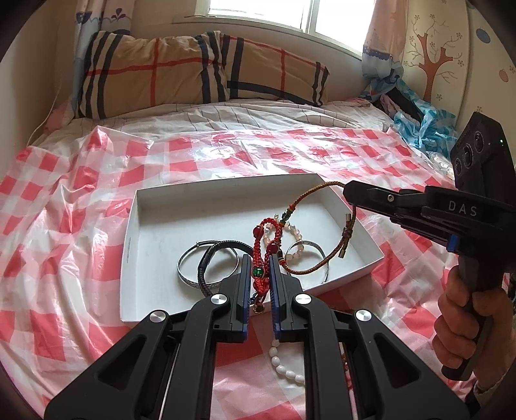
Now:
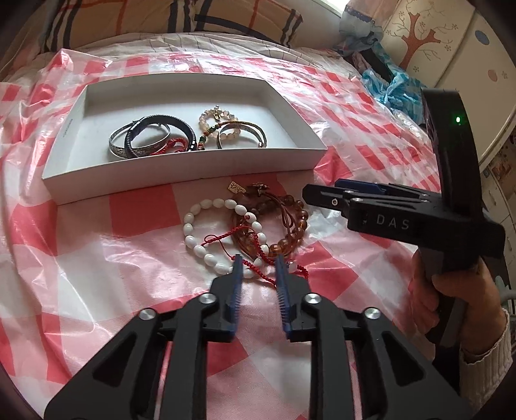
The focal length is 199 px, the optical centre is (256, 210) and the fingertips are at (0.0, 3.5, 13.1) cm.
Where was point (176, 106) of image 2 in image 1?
[234, 214]
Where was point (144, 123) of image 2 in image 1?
[212, 252]
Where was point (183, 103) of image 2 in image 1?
[240, 212]
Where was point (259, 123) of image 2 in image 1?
[318, 229]
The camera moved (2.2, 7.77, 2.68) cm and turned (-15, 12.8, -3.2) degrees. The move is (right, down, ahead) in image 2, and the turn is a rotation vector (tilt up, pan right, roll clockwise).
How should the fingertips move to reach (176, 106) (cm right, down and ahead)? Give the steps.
Same point in image 1: (234, 214)
Lens distortion: too large to triangulate
Depth by eye ≈ 22.6 cm
Right of the camera ≈ -10.8 cm
Down from the camera ≈ -14.0 cm
Offset = (right, down, depth) - fingertips = (-10.8, -14.0, 22.6) - (0.0, 3.5, 13.1) = (-10.8, -17.5, 9.5) cm
Is that point where the fingertips would close? no
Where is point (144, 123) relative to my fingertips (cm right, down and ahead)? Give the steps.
Same point in image 1: (212, 252)
Lens distortion: too large to triangulate
Depth by eye ≈ 16.7 cm
Right of the camera ≈ -11.5 cm
Down from the camera ≈ -8.9 cm
Offset = (right, down, depth) - fingertips = (-11.5, -8.9, 16.7) - (0.0, 3.5, 13.1) = (-11.5, -12.4, 3.6) cm
Is that point where the fingertips would close? no
